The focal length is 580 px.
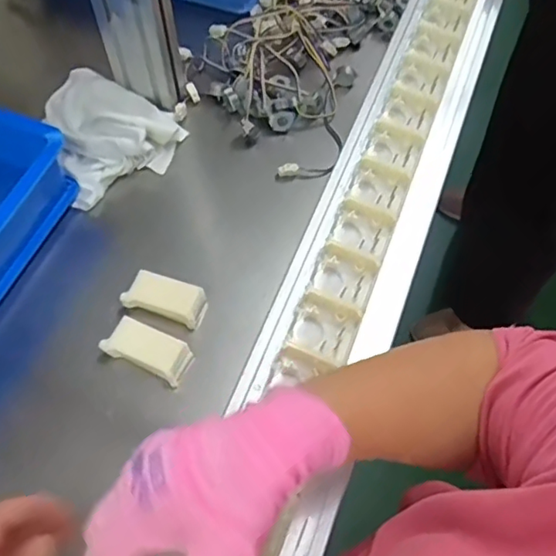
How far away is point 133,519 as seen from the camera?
280 millimetres

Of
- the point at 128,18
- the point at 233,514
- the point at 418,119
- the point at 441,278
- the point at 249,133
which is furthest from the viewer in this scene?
the point at 441,278

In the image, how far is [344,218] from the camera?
0.519m

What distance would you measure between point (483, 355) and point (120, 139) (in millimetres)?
506

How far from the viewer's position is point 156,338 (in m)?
0.583

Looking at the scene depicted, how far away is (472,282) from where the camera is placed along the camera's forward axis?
4.989 ft

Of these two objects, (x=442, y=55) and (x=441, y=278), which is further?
(x=441, y=278)

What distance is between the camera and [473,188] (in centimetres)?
138.5

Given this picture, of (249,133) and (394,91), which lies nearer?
(394,91)

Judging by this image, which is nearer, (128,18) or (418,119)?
(418,119)

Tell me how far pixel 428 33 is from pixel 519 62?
1.498 feet

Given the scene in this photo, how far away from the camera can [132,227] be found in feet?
2.681

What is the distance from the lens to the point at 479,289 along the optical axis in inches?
59.43

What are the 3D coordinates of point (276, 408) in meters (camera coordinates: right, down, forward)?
(-0.001, 0.070, 0.311)

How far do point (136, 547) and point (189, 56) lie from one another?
0.700 meters

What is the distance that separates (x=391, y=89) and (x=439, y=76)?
0.060 m

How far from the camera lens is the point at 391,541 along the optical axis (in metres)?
0.338

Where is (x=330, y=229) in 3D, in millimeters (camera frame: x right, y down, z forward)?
(45, -42, 501)

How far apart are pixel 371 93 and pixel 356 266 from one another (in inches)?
8.40

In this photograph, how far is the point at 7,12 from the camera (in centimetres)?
94.8

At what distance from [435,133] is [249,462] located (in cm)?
117.9

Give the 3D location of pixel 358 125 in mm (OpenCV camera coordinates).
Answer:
(81, -153, 582)

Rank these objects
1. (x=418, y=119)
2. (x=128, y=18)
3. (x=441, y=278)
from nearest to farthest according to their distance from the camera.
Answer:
(x=418, y=119) → (x=128, y=18) → (x=441, y=278)
